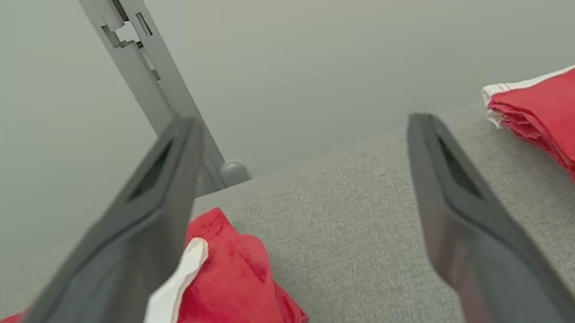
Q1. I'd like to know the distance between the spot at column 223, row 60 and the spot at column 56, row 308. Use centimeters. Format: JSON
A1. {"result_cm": 69.0}

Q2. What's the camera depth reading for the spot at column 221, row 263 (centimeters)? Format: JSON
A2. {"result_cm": 33.1}

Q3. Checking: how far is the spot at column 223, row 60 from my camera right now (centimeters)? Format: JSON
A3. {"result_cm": 73.7}

